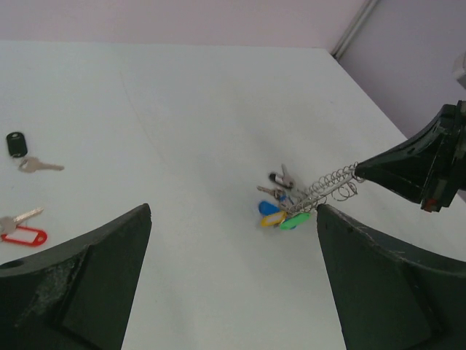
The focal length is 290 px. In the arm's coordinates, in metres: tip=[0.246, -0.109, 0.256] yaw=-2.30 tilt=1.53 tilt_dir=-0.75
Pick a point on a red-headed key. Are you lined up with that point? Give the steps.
Red-headed key: at (23, 235)
Where the gripper would land if it went straight down: (169, 313)
Gap right in the picture ~ -0.186 m
Gap up in the picture ~ 0.075 m
Picture right, in the arm's axes = (cos(yaw), sin(yaw)) = (cos(-2.30), sin(-2.30)) = (-0.666, -0.746)
Picture up, in the arm's axes = (-sin(yaw), cos(yaw)) = (0.746, -0.666)
Move = gap right * picture right + gap up * picture up = -0.186 * (-0.666, -0.746) + 0.075 * (0.746, -0.666) = (0.180, 0.089) m
Goal = tip + move = (0.246, -0.109) + (0.180, 0.089) = (0.426, -0.020) m
Length of the move = sqrt(0.180**2 + 0.089**2) = 0.201 m
Lined up (within 0.02 m)? 0.201 >= 0.02, so no
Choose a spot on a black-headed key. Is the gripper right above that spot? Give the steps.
Black-headed key: at (16, 143)
Where the gripper would land if it went straight down: (169, 313)
Gap right in the picture ~ -0.246 m
Gap up in the picture ~ 0.208 m
Picture right, in the arm's axes = (cos(yaw), sin(yaw)) = (cos(-2.30), sin(-2.30)) = (-0.666, -0.746)
Picture up, in the arm's axes = (-sin(yaw), cos(yaw)) = (0.746, -0.666)
Move = gap right * picture right + gap up * picture up = -0.246 * (-0.666, -0.746) + 0.208 * (0.746, -0.666) = (0.319, 0.045) m
Goal = tip + move = (0.246, -0.109) + (0.319, 0.045) = (0.565, -0.064) m
Length of the move = sqrt(0.319**2 + 0.045**2) = 0.322 m
Lined up (within 0.02 m)? 0.322 >= 0.02, so no
